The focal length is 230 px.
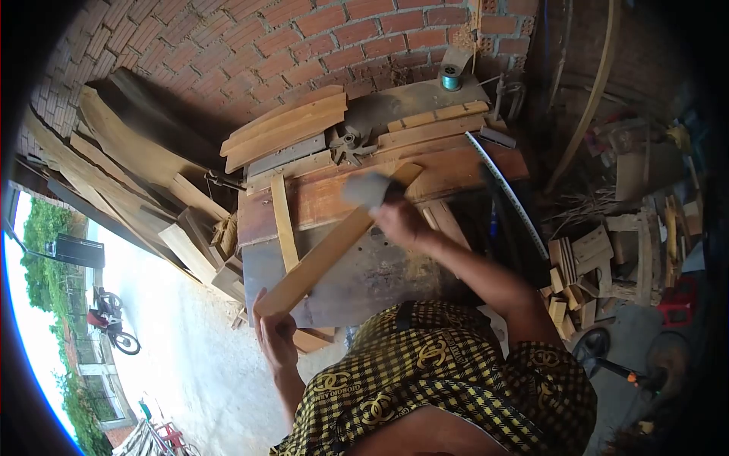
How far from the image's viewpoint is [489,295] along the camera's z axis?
13.20 inches

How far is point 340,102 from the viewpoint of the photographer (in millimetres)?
631

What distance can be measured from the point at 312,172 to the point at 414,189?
0.299m

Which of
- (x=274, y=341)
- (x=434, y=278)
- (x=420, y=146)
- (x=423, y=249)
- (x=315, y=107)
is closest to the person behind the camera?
(x=274, y=341)

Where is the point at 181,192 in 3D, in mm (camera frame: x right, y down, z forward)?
(-971, -195, 950)

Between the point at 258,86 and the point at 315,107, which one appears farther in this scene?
the point at 258,86

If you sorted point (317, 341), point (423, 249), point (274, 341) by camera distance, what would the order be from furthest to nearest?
1. point (317, 341)
2. point (423, 249)
3. point (274, 341)

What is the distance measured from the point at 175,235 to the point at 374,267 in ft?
4.055

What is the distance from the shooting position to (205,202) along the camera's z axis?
3.406 ft

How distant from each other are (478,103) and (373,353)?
27.29 inches

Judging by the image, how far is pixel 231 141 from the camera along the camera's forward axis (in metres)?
0.752

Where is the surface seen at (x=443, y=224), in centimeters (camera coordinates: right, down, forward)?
(17.7, -1.1, 50.5)

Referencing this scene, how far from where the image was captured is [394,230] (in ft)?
1.364

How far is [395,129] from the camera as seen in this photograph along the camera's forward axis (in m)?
0.636

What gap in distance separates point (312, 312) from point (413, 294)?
276 millimetres

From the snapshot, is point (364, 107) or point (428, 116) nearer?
point (428, 116)

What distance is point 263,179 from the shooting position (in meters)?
0.708

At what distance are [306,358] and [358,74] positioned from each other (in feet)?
5.476

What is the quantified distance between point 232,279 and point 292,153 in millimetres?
689

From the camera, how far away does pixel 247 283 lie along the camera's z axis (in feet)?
2.270

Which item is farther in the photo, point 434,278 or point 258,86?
point 258,86

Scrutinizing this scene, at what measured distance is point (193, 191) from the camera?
968 mm

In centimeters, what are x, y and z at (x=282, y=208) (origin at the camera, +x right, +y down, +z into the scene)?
(-23.7, -5.9, 64.3)
